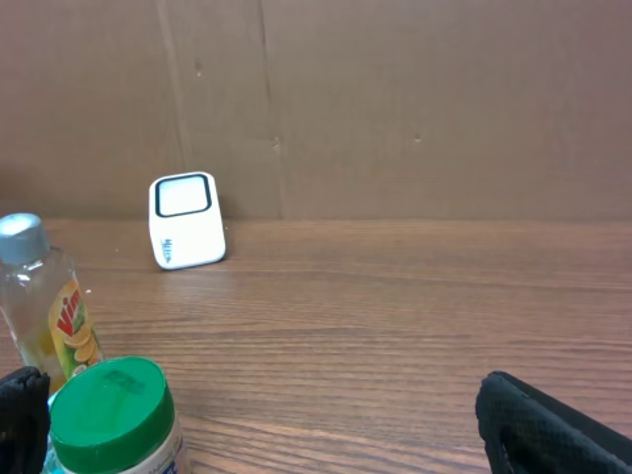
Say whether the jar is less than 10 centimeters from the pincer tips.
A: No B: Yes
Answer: A
